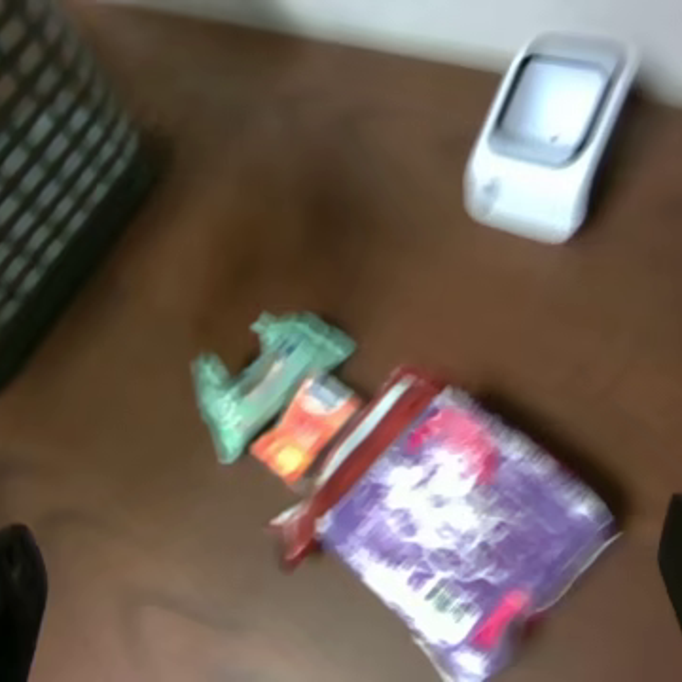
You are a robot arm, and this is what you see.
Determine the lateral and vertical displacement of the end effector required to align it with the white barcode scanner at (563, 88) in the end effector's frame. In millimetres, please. 164 to the right / 52 up
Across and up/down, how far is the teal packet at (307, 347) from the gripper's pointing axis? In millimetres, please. 22 to the left / 132 down
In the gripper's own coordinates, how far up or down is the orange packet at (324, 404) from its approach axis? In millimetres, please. 161 down
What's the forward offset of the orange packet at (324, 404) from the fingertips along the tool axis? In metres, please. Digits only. 0.320
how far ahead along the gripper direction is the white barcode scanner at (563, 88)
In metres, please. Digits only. 0.409
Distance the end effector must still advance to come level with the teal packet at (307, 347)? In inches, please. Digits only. 14.0
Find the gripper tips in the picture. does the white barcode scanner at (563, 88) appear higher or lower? higher
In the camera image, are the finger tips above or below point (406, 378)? below
